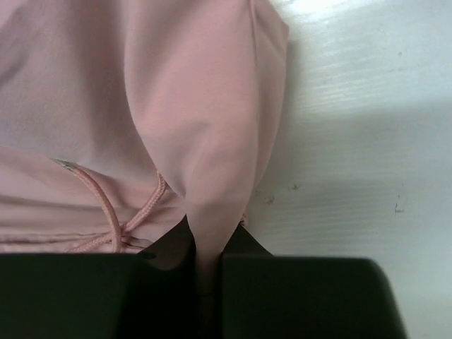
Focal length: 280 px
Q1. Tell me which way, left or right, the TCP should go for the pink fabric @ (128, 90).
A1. left

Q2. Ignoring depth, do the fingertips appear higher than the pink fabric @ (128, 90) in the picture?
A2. no

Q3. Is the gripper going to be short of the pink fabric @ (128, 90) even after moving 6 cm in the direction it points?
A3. no

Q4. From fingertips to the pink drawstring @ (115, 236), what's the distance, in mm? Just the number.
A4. 60

